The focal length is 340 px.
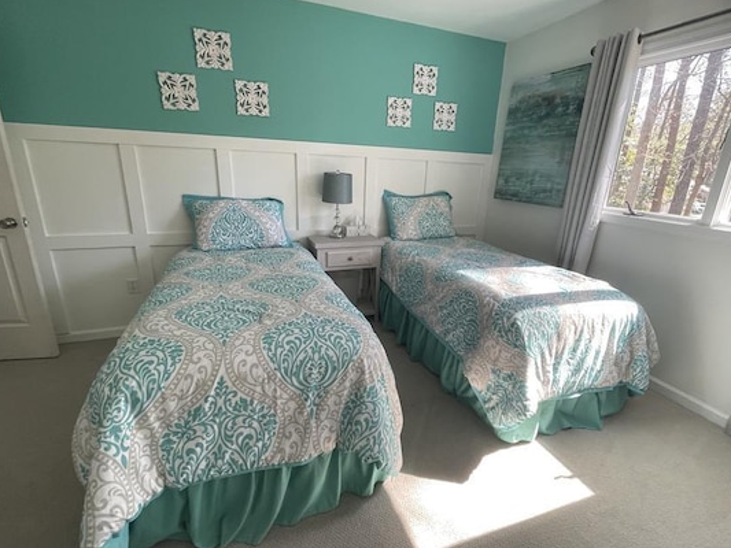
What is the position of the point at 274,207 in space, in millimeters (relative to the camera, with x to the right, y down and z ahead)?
(-682, -503, 2653)

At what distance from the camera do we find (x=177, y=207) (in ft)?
8.51

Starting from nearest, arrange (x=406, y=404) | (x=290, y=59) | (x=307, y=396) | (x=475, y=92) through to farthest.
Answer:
(x=307, y=396), (x=406, y=404), (x=290, y=59), (x=475, y=92)

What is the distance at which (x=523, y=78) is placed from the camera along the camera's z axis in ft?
9.66

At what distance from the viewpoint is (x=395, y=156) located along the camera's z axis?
3.06 metres

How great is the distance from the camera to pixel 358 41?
2728 millimetres

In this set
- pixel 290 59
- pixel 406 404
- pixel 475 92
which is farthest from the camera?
pixel 475 92

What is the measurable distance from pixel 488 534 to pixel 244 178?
8.66ft

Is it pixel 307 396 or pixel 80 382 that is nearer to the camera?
pixel 307 396

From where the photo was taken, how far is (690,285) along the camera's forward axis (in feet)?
6.38

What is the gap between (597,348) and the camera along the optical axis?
64.7 inches

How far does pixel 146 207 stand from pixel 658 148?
351 centimetres

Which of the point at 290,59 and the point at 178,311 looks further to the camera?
the point at 290,59

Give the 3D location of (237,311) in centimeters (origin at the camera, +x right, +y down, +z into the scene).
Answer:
(-51, 15, 140)

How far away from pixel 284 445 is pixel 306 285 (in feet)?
2.46

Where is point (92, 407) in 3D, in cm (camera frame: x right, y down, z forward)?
(-81, 40, 105)

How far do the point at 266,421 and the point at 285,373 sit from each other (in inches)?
6.7

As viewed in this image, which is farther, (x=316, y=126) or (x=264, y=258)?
(x=316, y=126)

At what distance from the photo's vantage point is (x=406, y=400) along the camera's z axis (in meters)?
2.01

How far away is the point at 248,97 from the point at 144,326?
1.97 metres

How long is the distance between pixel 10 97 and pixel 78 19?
24.6 inches

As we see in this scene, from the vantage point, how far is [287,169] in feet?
9.16

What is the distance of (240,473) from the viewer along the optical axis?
3.82 ft
